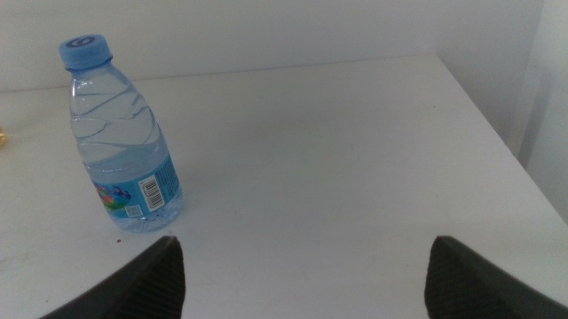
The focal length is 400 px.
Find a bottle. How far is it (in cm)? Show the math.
Position in the image: (121, 142)
Edges: (78, 37), (155, 228)
Apparent span = √((155 − 78)² + (228 − 37)²) = 206 px
Real span ≈ 16.4 cm
Depth = focal length × real span / apparent span = 400 × 16.4 / 206 = 31.8 cm
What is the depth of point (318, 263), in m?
0.308
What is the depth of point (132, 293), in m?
0.084
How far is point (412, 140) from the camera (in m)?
0.432
